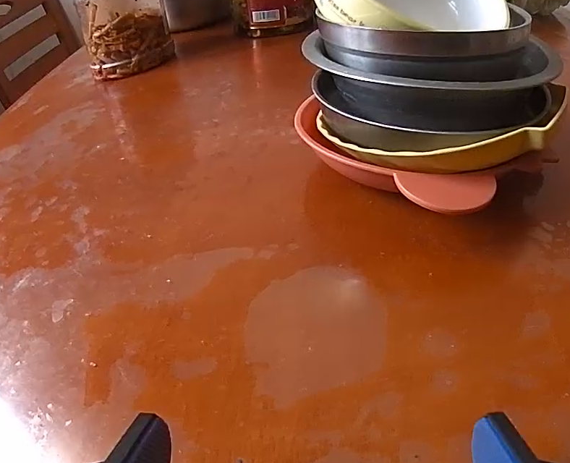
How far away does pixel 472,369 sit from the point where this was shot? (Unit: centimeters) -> Around 14.7 centimeters
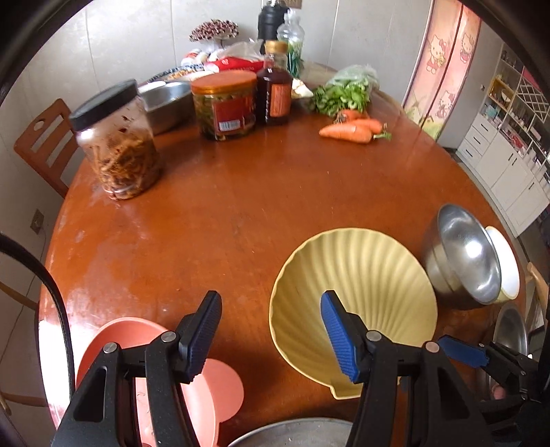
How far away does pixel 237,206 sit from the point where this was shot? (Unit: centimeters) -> Around 22.6 centimeters
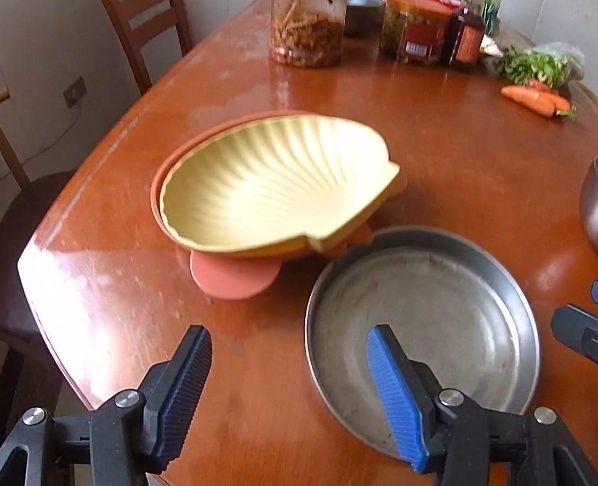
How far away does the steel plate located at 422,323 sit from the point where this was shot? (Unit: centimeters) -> Around 18.3 centimeters
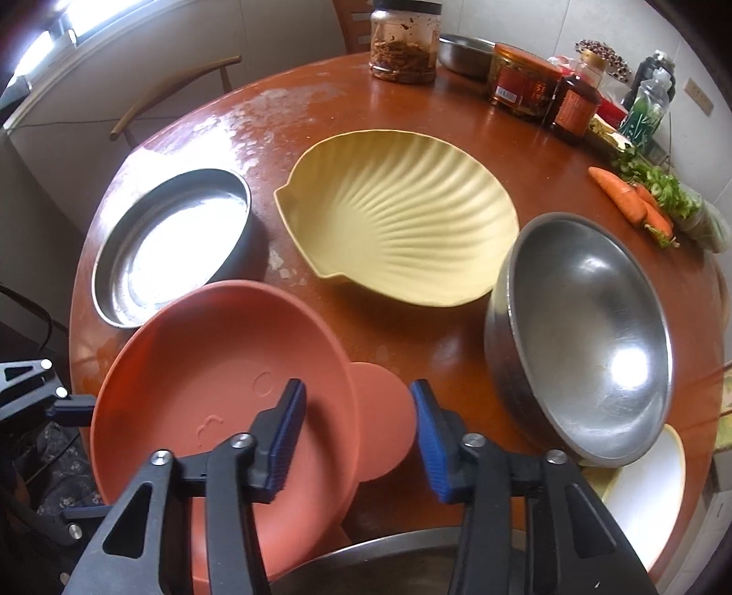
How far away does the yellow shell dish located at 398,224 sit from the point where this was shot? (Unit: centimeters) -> Around 17.4 centimeters
